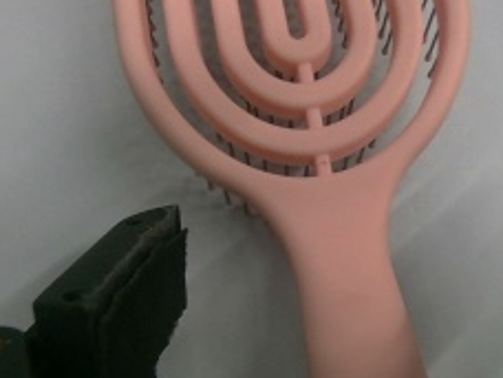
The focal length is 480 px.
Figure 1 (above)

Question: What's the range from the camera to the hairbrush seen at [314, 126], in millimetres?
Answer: around 98 millimeters

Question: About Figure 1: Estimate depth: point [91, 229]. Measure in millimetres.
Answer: around 121 millimeters

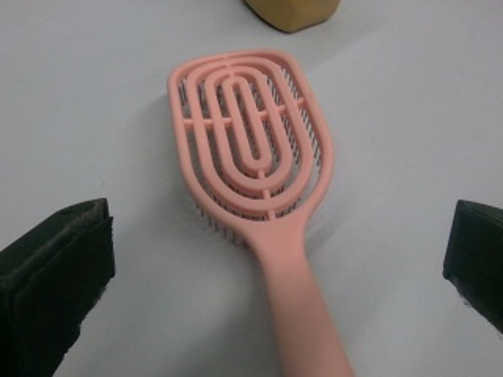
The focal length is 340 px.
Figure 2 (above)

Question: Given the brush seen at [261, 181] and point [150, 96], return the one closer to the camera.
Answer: the brush seen at [261, 181]

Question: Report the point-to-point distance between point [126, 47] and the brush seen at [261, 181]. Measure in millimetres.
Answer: around 159 millimeters

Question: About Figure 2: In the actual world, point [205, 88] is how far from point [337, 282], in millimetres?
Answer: around 119 millimeters

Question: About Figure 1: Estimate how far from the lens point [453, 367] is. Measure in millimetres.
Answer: around 108 millimeters

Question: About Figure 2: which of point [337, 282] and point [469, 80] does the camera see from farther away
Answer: point [469, 80]

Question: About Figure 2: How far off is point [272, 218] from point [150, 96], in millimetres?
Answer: around 124 millimeters

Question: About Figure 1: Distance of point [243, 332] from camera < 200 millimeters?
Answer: yes

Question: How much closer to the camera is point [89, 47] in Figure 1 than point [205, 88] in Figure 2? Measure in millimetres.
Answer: 42 millimeters

